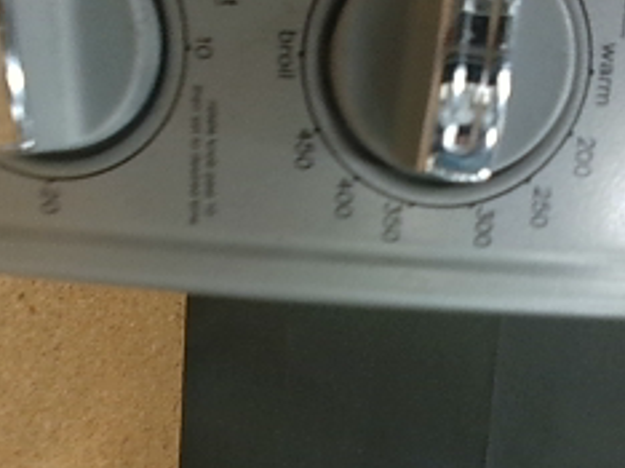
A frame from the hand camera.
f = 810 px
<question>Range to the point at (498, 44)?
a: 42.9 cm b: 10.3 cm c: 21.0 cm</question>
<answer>b</answer>
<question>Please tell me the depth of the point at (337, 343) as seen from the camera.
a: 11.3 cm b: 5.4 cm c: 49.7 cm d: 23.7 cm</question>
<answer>c</answer>
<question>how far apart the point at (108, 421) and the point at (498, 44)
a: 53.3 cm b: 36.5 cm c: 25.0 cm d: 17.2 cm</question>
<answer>b</answer>
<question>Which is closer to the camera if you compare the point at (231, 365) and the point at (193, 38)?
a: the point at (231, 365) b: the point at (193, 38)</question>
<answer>b</answer>
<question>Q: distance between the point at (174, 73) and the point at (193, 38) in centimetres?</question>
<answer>0.6 cm</answer>
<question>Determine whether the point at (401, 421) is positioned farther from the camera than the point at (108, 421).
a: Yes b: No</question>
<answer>a</answer>
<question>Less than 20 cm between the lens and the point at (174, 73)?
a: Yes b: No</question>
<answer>a</answer>
